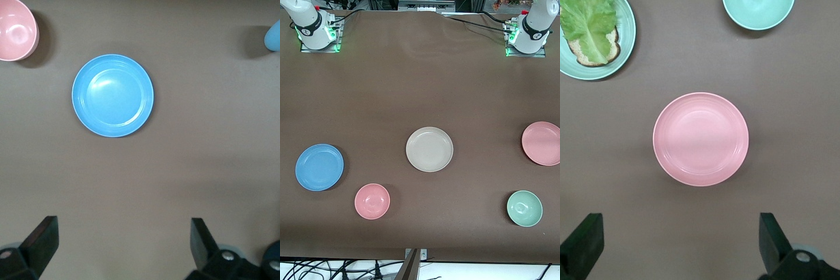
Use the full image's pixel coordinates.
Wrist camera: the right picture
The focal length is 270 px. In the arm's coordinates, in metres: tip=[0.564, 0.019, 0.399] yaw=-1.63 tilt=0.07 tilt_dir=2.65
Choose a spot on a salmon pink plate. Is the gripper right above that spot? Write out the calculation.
Salmon pink plate: at (701, 138)
Spot straight below the gripper: (699, 120)
Offset right in the image ≈ 0.003 m
Offset up in the image ≈ -0.041 m
Image right, in the arm's axes = (cos(yaw), sin(yaw)) = (cos(-1.63), sin(-1.63)) = (-0.059, -0.998)
Image up, in the arm's axes = (-sin(yaw), cos(yaw)) = (0.998, -0.059)
Move = offset right × image right + offset up × image up = 0.003 × (-0.059, -0.998) + (-0.041) × (0.998, -0.059) = (-0.041, -0.001) m
Target = tip + move = (0.564, 0.019) + (-0.041, -0.001) = (0.523, 0.018) m
Length of the move = √((-0.041)² + (-0.001)²) = 0.041 m
Lined up (within 0.02 m)? 0.041 ≥ 0.02, so no
